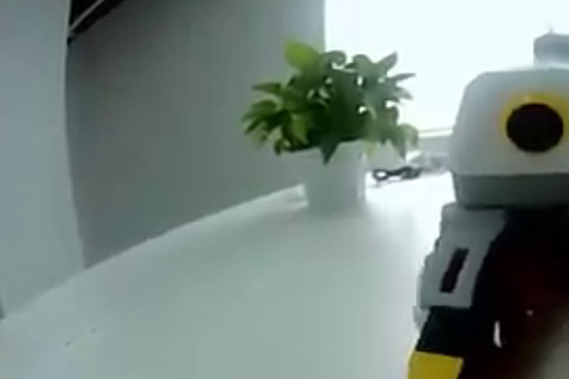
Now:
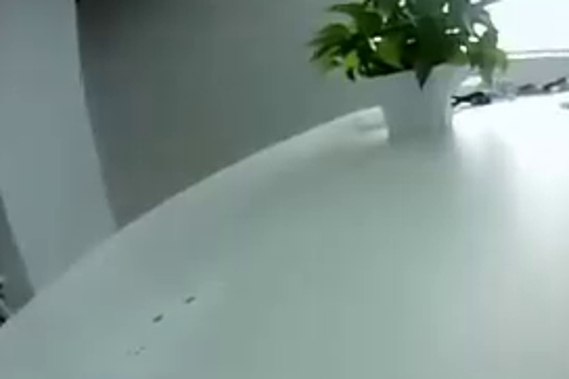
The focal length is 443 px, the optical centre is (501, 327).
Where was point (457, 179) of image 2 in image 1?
[324, 245]
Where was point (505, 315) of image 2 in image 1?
[268, 345]
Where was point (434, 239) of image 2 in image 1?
[267, 292]
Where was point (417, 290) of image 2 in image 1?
[229, 328]
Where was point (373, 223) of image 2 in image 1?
[239, 280]
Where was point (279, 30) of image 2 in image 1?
[246, 97]
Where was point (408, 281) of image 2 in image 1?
[228, 322]
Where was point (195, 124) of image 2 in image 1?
[166, 182]
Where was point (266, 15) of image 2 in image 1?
[236, 81]
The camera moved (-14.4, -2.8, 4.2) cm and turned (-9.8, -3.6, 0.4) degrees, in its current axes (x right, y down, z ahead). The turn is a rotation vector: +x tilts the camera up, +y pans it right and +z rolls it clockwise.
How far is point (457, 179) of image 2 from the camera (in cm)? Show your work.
Same point in image 1: (324, 245)
Lens distortion: too large to triangulate
Depth by eye ≈ 47.0 cm
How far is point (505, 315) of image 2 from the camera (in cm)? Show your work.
Same point in image 1: (268, 345)
Lens distortion: too large to triangulate
Depth by eye ≈ 23.8 cm
